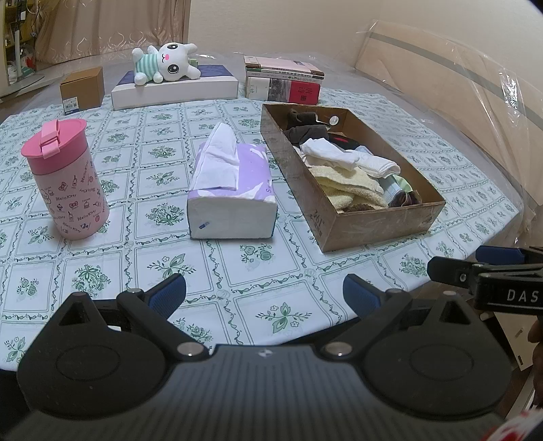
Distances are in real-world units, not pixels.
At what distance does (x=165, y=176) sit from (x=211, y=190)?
0.16 metres

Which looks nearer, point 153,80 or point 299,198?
point 299,198

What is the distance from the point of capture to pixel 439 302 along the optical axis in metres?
0.07

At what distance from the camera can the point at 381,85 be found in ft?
4.23

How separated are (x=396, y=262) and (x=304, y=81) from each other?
59.4 cm

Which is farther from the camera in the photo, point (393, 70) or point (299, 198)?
point (393, 70)

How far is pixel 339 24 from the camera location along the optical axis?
1333 millimetres

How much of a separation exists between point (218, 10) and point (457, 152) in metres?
1.41

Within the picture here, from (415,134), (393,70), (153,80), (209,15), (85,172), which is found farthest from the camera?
(393,70)

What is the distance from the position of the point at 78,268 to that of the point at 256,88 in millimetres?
647

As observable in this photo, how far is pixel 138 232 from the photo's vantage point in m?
0.29

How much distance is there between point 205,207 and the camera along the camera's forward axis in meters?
0.26

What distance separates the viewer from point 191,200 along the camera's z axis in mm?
256

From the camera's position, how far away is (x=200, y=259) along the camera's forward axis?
279mm

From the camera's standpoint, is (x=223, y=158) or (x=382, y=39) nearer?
(x=223, y=158)

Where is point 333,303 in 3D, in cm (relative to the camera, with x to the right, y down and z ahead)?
(7.3, 9.5, 25.4)

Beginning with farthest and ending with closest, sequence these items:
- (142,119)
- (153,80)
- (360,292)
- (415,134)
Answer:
1. (415,134)
2. (153,80)
3. (142,119)
4. (360,292)

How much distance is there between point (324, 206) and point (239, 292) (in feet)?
0.45

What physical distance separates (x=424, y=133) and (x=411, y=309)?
0.94 m

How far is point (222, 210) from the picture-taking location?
0.881 feet

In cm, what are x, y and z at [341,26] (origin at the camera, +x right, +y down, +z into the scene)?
(52.7, -131.0, 134.3)

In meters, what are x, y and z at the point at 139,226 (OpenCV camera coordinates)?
(-0.162, 0.015, 0.301)

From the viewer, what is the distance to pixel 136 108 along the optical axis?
573 millimetres
